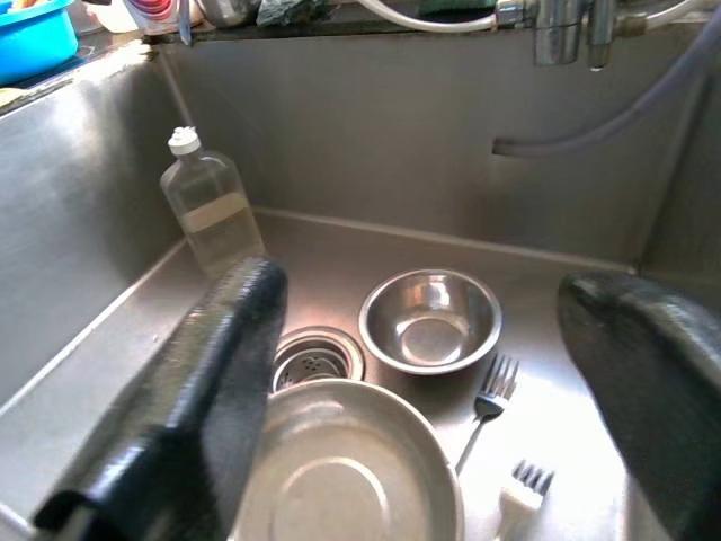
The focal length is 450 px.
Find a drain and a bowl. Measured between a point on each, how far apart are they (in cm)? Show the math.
Drain: at (311, 354), depth: about 44.6 cm
Bowl: at (429, 320), depth: about 43.7 cm
Offset in the image plane: about 12.1 cm
Depth offset = 44.6 - 43.7 = 0.9 cm
Straight-line distance = sqrt(offset in the image plane^2 + depth offset^2) = sqrt(12.1^2 + 0.9^2) = 12.1 cm
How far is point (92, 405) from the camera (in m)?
0.426
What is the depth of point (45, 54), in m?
0.437
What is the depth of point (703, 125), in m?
0.316
